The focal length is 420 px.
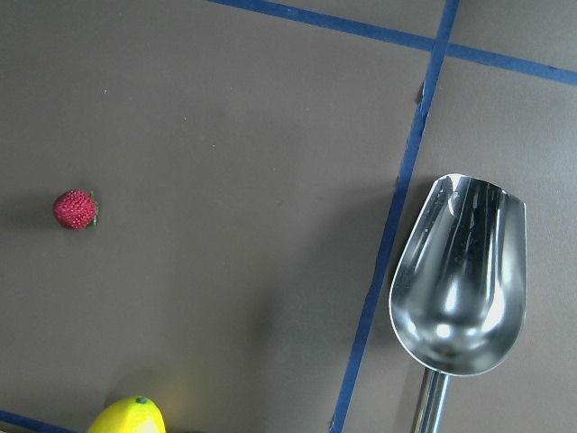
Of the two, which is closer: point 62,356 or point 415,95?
point 415,95

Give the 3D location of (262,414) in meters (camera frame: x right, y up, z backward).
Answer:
(-0.023, -0.170, -0.356)

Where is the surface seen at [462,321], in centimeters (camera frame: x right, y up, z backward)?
(12.4, -7.7, -30.1)

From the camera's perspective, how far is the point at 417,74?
32.7 cm

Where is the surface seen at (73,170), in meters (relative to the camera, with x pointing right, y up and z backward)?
(-0.183, 0.037, -0.353)

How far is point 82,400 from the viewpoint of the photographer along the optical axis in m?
0.366

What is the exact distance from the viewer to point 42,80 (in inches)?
13.75

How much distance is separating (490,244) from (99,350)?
0.332 meters

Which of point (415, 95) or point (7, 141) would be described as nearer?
point (415, 95)

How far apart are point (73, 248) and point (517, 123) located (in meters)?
0.378

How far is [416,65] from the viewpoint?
1.072 feet

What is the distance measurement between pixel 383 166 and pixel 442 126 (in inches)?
2.15

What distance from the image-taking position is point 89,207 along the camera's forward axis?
1.108 ft

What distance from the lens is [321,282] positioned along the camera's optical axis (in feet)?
1.130

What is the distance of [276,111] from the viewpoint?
33.7 cm

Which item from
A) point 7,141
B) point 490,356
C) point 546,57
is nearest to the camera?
point 490,356

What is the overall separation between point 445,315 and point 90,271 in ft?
0.953

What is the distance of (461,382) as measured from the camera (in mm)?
343

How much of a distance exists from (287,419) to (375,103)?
0.894 feet

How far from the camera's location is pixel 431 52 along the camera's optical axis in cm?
32.6

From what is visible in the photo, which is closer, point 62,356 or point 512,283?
point 512,283

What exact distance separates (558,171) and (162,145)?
31.7cm

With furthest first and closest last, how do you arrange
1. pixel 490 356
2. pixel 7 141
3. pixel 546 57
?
pixel 7 141 > pixel 546 57 > pixel 490 356
